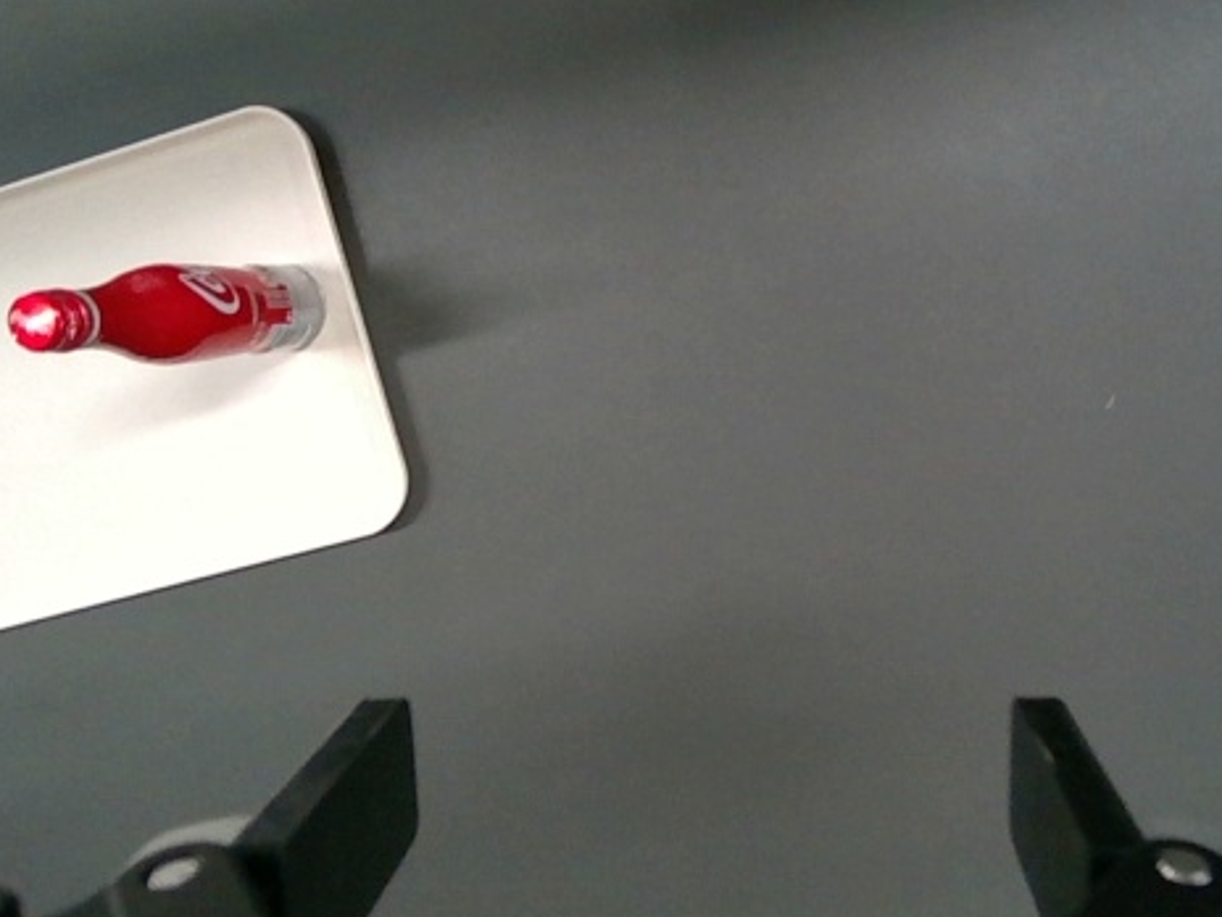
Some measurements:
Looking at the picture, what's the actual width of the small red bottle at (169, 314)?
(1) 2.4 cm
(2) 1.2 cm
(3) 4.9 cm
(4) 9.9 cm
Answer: (3) 4.9 cm
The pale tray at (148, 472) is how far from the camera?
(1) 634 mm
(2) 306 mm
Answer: (1) 634 mm
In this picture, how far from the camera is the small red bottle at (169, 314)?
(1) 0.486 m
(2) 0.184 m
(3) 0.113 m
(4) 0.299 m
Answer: (1) 0.486 m
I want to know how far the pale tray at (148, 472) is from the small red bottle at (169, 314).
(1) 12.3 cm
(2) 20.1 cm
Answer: (2) 20.1 cm
